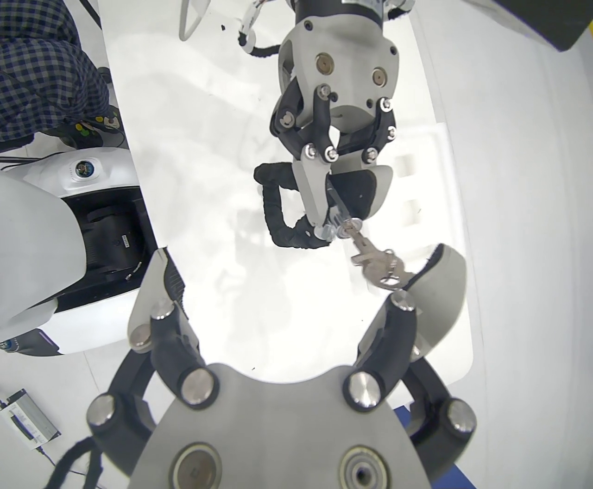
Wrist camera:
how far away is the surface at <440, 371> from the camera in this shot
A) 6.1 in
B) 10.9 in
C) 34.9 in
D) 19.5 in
D

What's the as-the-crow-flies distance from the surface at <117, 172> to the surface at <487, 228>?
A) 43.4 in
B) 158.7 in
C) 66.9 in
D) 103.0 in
C

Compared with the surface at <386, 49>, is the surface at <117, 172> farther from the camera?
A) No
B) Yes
B

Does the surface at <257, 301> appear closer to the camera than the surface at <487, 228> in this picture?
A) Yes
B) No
A

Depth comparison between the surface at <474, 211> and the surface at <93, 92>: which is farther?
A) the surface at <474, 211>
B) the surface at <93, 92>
A

